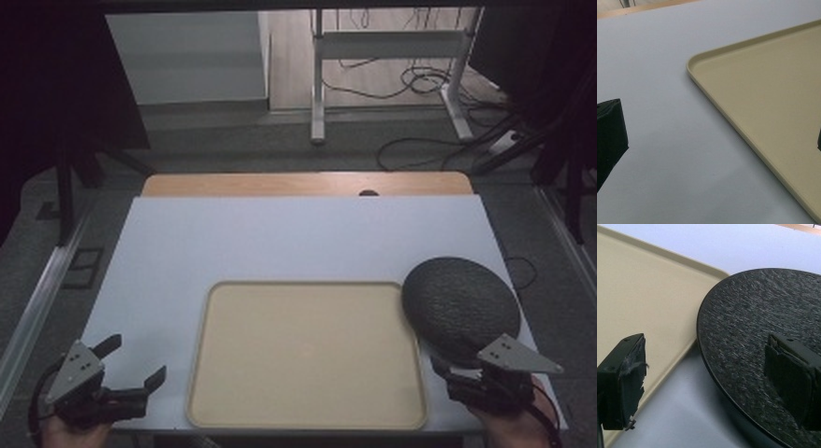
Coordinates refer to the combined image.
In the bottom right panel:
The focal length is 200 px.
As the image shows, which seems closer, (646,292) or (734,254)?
(646,292)

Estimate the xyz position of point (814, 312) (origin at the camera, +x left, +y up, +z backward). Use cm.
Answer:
(-11.5, 2.6, -23.4)

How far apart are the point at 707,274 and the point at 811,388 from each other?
0.219 meters

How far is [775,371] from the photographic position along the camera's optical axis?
97mm

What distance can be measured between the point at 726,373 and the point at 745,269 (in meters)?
0.189

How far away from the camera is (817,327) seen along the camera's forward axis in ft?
0.724

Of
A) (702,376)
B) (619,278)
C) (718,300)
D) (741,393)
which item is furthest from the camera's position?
(619,278)

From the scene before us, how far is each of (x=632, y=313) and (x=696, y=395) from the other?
11.1cm

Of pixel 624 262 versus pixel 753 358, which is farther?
pixel 624 262

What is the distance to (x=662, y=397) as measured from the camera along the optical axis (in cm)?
15.6

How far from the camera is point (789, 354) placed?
3.44 inches

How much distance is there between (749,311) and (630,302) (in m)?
0.131

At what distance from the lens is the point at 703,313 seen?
0.192 meters

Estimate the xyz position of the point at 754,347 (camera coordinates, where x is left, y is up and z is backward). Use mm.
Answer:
(-40, -11, -189)

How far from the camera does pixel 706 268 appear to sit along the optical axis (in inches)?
10.52

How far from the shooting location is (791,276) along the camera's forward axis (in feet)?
0.854

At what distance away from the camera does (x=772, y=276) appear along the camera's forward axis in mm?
256

